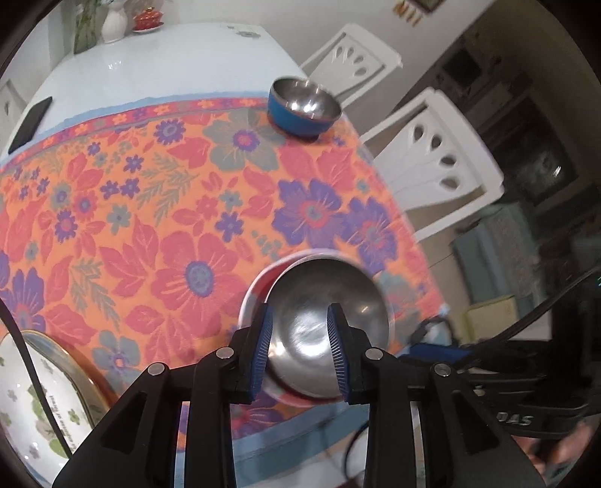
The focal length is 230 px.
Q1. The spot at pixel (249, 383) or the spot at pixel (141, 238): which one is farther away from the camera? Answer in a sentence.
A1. Of the spot at pixel (249, 383) and the spot at pixel (141, 238), the one with the larger depth is the spot at pixel (141, 238).

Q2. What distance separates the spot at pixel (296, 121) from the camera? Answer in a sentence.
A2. The distance between the lens and the spot at pixel (296, 121) is 29.7cm.

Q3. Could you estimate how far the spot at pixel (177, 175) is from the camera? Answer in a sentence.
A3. The distance between the lens and the spot at pixel (177, 175) is 24.6cm.

